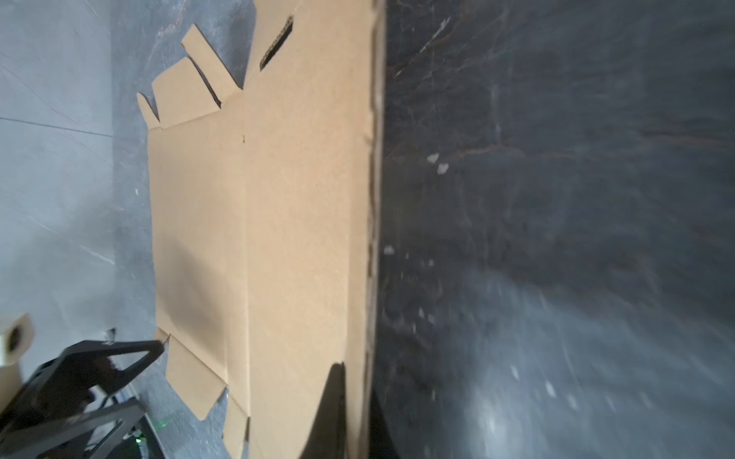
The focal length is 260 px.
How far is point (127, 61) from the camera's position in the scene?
408 millimetres

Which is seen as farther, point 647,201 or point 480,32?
point 480,32

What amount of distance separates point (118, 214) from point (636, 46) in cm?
68.8

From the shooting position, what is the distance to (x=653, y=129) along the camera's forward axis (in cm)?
9.0

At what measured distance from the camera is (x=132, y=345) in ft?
0.914

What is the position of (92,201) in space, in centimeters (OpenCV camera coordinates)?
(-56.3, -5.8, 55.9)

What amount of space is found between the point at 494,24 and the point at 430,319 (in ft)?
0.448

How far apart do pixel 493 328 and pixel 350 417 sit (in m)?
0.085

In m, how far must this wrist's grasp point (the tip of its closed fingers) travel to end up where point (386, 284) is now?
0.068

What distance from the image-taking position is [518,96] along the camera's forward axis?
0.112 meters

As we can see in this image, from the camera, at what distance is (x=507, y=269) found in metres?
0.119

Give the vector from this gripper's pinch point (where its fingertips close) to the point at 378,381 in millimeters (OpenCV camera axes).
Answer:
(18, 40, 70)

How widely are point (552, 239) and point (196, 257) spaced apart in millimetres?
317

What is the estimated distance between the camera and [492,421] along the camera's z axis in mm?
126

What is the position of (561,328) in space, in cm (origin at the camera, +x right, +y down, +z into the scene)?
(8.8, 3.9, 10.8)

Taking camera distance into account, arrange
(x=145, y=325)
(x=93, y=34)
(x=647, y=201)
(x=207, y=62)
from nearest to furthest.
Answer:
(x=647, y=201), (x=207, y=62), (x=145, y=325), (x=93, y=34)

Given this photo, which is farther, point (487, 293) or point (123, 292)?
point (123, 292)

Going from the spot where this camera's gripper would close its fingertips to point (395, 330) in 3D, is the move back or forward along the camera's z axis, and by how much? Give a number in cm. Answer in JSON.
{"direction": "forward", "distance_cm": 6.1}

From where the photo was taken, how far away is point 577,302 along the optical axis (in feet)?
0.343

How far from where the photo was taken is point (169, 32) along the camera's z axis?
0.309 meters

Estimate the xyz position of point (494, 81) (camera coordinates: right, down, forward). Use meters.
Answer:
(0.065, -0.063, 0.116)

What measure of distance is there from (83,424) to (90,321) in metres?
0.577

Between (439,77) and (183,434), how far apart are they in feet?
1.686

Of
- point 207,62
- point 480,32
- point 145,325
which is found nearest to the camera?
point 480,32

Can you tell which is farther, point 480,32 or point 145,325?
point 145,325

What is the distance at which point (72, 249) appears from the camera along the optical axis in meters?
0.556

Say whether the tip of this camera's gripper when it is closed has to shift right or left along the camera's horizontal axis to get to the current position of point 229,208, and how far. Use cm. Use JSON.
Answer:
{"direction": "left", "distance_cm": 11.0}
